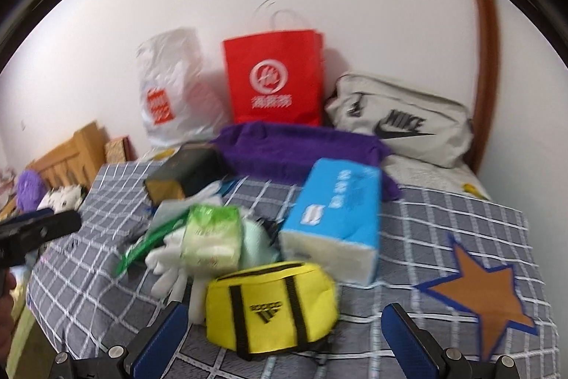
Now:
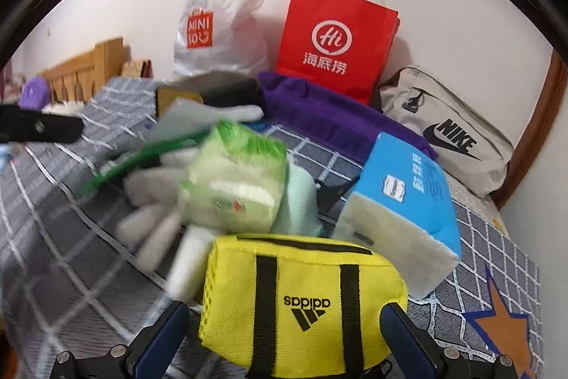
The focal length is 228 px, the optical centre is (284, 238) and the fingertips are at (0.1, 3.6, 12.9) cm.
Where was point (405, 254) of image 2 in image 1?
[334, 257]
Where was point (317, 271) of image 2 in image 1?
[268, 286]
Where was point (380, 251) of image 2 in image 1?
[316, 260]
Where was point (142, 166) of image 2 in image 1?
[154, 247]
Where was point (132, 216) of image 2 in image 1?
[157, 281]
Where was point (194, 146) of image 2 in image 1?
[182, 225]
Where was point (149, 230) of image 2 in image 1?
[170, 287]
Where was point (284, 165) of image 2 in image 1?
[238, 223]
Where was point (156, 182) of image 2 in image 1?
[166, 256]
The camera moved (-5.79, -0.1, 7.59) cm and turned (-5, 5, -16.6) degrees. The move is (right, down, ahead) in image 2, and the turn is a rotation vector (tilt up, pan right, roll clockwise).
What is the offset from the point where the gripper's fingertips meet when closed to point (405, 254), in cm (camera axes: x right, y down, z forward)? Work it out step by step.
Match in image 1: (334, 257)
Lens distortion: too large to triangulate
Estimated depth: about 13.7 cm
Right of the camera: about 8.1 cm
Down from the camera: about 1.1 cm
Offset = (right, down, depth) - fingertips = (8.1, 1.1, 13.7) - (0.1, 3.6, 12.9) = (8.0, -2.5, 0.8) cm
Between the fingers? no
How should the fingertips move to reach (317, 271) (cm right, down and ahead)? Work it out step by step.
Match in image 1: (268, 286)
Lens distortion: small
Corrected for the turn = (268, 286) rotated by (5, -5, 16.6) degrees = (238, 257)
Disparity in x = 238 - 317 = -79 px
Pixels from centre = 238 - 284 = -46 px
Depth = (focal length * move right - pixels from centre * move ahead) / disparity = (228 * (-5.79) - (-46) * 7.59) / (-79) = (-1320.12 - (-349.14)) / (-79) = -970.98 / (-79) = 12.3 cm
Right of the camera = (x - centre x) * depth / focal length = (317 - 284) * 12.3 / 228 = 1.8 cm
Down from the camera = (y - centre y) * depth / focal length = (271 - 238) * 12.3 / 228 = 1.8 cm
Offset = (right, down, depth) - fingertips = (1.8, 1.8, 12.3) - (0.1, 3.6, 12.9) = (1.7, -1.8, -0.6) cm
Between the fingers? no
